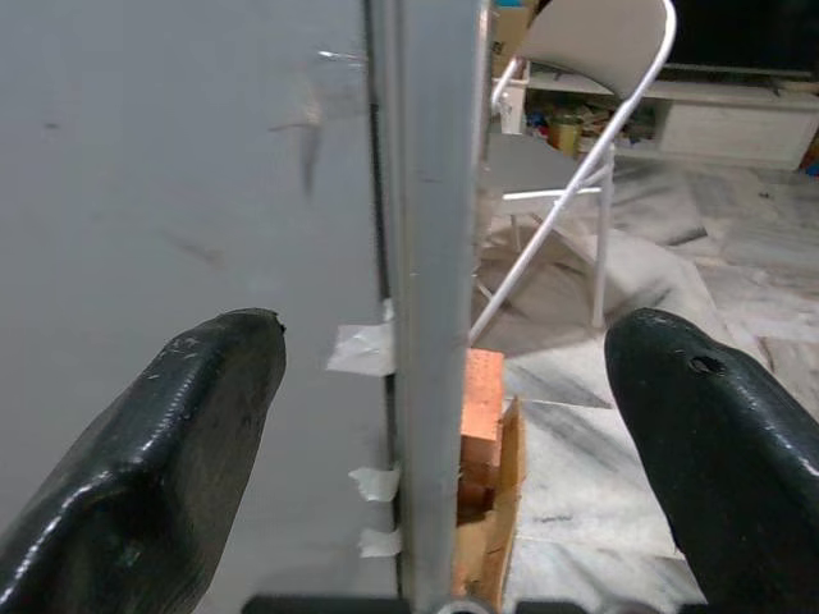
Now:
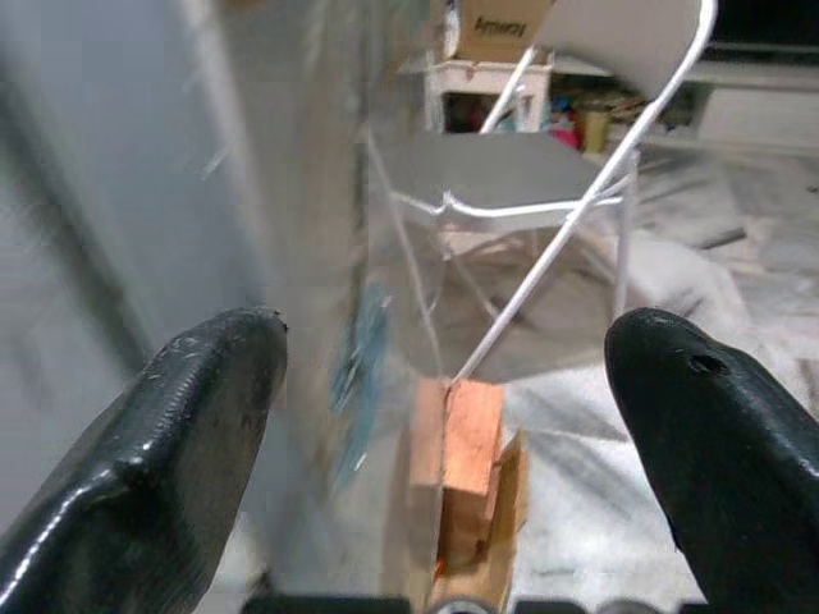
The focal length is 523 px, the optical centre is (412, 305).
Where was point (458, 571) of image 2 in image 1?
[469, 519]
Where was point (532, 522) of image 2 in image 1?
[532, 477]
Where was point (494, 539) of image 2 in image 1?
[499, 490]
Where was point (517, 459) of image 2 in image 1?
[515, 423]
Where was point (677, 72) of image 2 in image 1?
[646, 75]
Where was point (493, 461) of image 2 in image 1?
[497, 415]
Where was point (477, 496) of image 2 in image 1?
[487, 442]
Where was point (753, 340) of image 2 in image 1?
[718, 322]
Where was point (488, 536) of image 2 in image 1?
[494, 485]
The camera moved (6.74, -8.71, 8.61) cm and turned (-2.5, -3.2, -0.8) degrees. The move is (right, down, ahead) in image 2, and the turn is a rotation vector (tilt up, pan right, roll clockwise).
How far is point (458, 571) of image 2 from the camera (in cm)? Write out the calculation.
Same point in image 1: (469, 519)
Lens distortion: small
Without the rotation = (469, 519) rotated by (2.5, 3.2, 0.8) degrees = (495, 495)
Shift in y = 495 - 571 = -76 px
Pixels from centre = 495 - 305 = 190 px
Depth = (focal length * move down - pixels from centre * move ahead) / shift = (523 * (-8.71) - 190 * 8.61) / (-76) = (-4555.33 - 1635.9) / (-76) = -6191.23 / (-76) = 81.5 cm
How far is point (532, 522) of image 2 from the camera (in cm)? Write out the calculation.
Same point in image 1: (532, 477)
Lens distortion: small
Without the rotation = (532, 477) rotated by (2.5, 3.2, 0.8) degrees = (559, 456)
Shift in y = 456 - 522 = -66 px
Pixels from centre = 456 - 305 = 151 px
Depth = (focal length * move down - pixels from centre * move ahead) / shift = (523 * (-8.71) - 151 * 8.61) / (-66) = (-4555.33 - 1300.11) / (-66) = -5855.44 / (-66) = 88.7 cm
